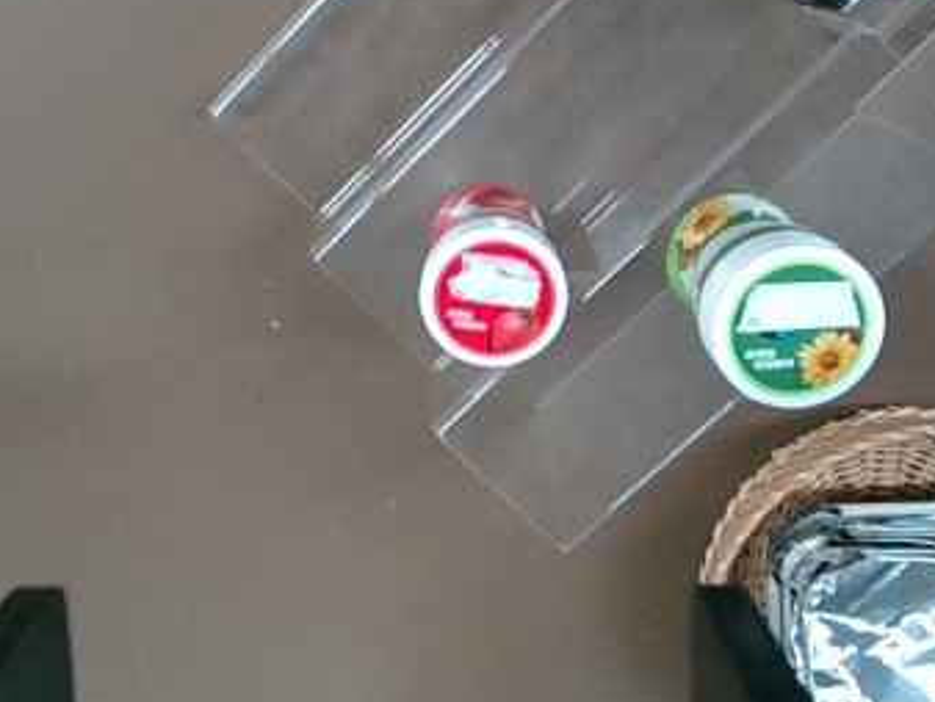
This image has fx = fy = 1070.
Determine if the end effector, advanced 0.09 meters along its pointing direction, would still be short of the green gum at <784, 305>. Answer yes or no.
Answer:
yes
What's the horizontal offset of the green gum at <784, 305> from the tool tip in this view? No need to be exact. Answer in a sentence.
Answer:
The lateral offset of the green gum at <784, 305> from the gripper fingertips is 0.11 meters to the right.
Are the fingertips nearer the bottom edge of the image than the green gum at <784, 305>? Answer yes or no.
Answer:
Yes.
